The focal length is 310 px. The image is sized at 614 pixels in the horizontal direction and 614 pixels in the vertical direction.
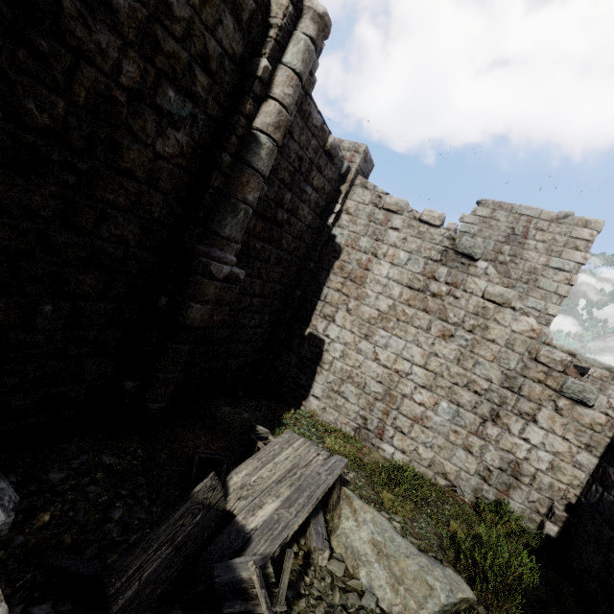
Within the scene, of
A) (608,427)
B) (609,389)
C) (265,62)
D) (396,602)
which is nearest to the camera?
(396,602)

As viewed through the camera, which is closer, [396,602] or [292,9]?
[396,602]

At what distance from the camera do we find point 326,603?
3873 mm

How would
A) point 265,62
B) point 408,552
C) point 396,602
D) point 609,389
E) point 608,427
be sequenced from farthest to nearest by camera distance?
point 609,389 > point 608,427 > point 265,62 > point 408,552 > point 396,602

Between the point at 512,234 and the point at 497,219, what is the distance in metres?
0.89

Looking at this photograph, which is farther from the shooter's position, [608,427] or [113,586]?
[608,427]

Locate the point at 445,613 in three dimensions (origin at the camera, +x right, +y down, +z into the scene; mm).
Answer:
(1909, 4220, 4227)

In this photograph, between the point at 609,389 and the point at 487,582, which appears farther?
the point at 609,389

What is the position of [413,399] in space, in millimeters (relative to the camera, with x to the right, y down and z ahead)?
(2957, 2582, 8562)

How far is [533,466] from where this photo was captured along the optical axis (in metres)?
7.48

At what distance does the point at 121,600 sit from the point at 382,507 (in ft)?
16.2

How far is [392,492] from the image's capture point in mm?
7020

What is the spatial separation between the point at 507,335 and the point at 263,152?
24.0ft

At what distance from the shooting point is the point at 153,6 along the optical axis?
3.73 meters

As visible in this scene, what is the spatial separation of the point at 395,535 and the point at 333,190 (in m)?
8.66

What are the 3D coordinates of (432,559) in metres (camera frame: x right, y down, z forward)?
(1.98, 3.99, 4.85)

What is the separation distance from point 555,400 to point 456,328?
9.02ft

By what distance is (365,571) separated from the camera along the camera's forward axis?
4.45 m

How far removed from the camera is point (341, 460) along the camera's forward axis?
526cm

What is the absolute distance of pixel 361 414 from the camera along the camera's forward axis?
9086 millimetres

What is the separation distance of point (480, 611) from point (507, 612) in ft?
1.50

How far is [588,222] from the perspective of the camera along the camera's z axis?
11125mm

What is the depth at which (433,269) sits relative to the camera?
28.5 feet
